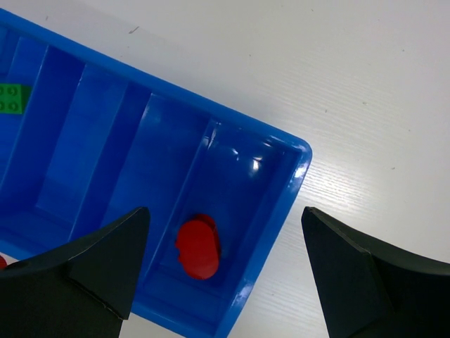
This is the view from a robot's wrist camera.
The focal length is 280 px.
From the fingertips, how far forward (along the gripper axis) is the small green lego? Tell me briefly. Around 17.7cm to go.
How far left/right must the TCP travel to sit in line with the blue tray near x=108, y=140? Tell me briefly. Looks like 11.0cm to the left.
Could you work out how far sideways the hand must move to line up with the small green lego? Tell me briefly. It's 22.8cm to the left.
